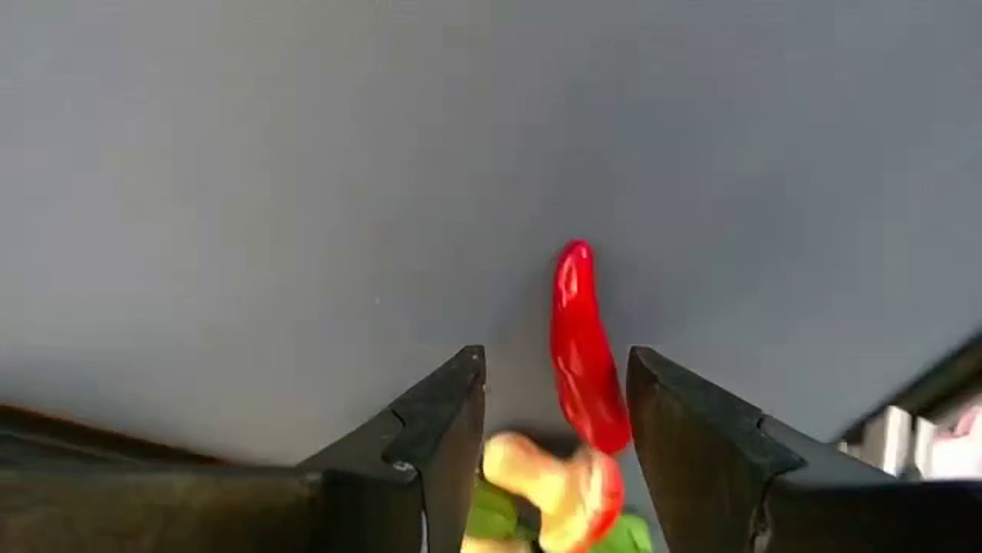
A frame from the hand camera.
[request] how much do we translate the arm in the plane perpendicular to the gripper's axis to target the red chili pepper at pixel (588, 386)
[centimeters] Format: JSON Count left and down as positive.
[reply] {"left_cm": -1.0, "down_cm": 0.2}
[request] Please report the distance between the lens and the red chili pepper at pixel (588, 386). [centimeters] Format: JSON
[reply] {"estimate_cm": 10.5}
